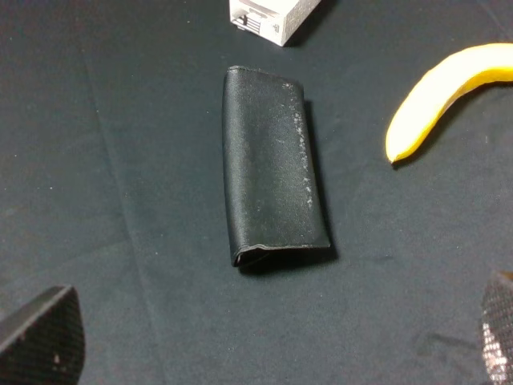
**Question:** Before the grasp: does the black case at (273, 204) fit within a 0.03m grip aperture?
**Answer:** no

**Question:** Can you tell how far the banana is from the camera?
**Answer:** Roughly 0.437m.

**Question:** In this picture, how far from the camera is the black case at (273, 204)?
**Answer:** 0.365m, roughly.

